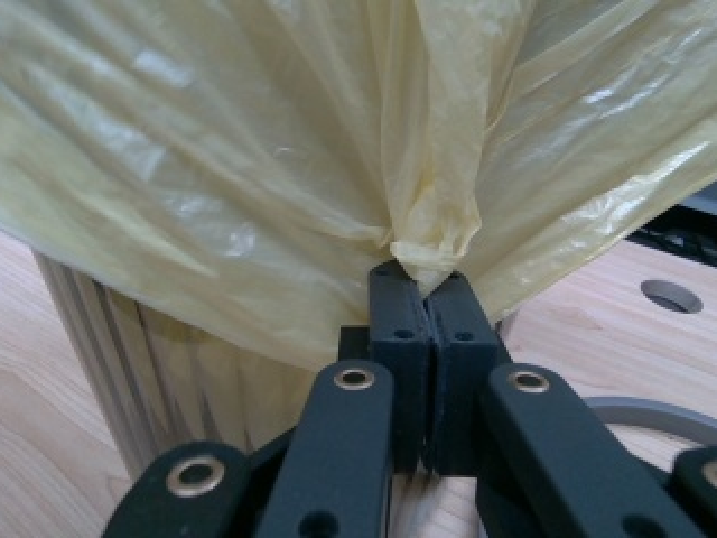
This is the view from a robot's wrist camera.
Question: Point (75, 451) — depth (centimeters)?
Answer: 25.1 cm

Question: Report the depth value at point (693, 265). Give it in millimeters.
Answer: 462 mm

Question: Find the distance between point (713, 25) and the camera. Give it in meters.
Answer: 0.096 m

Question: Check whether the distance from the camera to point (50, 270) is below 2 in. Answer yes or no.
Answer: No

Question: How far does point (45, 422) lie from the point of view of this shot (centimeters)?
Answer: 26.5 cm

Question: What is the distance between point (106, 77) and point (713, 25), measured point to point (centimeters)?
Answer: 12.2 cm

